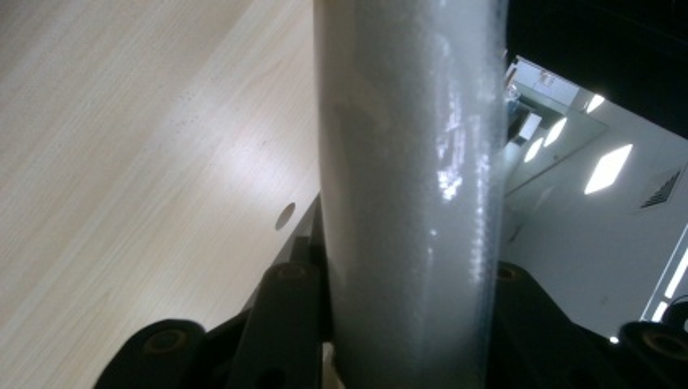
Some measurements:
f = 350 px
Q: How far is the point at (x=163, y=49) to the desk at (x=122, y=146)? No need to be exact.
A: approximately 6 centimetres
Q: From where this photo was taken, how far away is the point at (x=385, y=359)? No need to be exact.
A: approximately 6 centimetres
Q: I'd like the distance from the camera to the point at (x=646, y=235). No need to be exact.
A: approximately 275 centimetres
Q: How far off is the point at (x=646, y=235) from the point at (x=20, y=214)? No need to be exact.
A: approximately 364 centimetres
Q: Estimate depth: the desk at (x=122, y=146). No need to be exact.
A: approximately 21 centimetres
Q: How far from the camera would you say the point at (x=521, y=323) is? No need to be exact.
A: approximately 6 centimetres
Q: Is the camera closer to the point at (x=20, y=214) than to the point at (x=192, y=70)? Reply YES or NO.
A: YES
